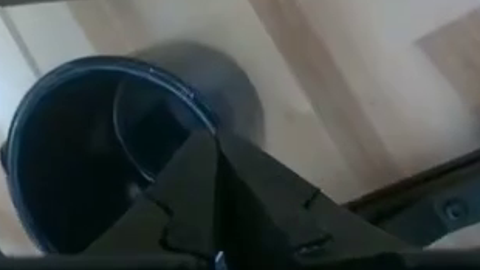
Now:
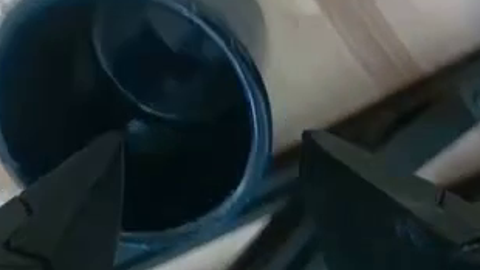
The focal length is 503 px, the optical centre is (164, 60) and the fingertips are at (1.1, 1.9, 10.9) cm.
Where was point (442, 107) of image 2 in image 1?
[413, 212]
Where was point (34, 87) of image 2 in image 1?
[54, 146]
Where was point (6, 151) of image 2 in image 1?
[22, 201]
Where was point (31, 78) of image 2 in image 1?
[52, 137]
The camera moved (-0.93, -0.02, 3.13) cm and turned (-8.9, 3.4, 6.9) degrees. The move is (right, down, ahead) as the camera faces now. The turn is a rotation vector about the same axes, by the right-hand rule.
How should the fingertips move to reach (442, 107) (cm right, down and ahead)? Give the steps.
Same point in image 1: (413, 212)
Lens distortion: small
Without the rotation = (413, 212) rotated by (8.9, -3.4, -6.9) degrees = (381, 100)
Disparity in x = 381 - 442 = -61 px
Pixels from centre = 381 - 164 = 217 px
Depth = (focal length * move right - pixels from centre * move ahead) / disparity = (503 * (-0.93) - 217 * 3.13) / (-61) = (-467.79 - 679.21) / (-61) = -1147 / (-61) = 18.8 cm
Right of the camera ~ 10.5 cm
Down from the camera ~ 1.8 cm
Offset = (right, down, depth) - fingertips = (10.5, 1.8, 18.8) - (1.1, 1.9, 10.9) = (9.4, -0.1, 7.9) cm
If I closed now, would that point be between the fingertips? no
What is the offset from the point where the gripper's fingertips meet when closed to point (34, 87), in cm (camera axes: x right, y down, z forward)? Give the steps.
Same point in image 1: (54, 146)
Lens distortion: small
Without the rotation = (54, 146) rotated by (8.9, -3.4, -6.9) degrees = (31, 82)
Disparity in y = 82 - 87 = -5 px, too small to triangulate
Depth ~ 19.9 cm
Right of the camera = (x - centre x) * depth / focal length = (34 - 164) * 19.9 / 503 = -5.1 cm
Down from the camera = (y - centre y) * depth / focal length = (87 - 60) * 19.9 / 503 = 1.1 cm
Offset = (right, down, depth) - fingertips = (-5.1, 1.1, 19.9) - (1.1, 1.9, 10.9) = (-6.2, -0.8, 9.0) cm
If I closed now, would that point be between the fingertips? no
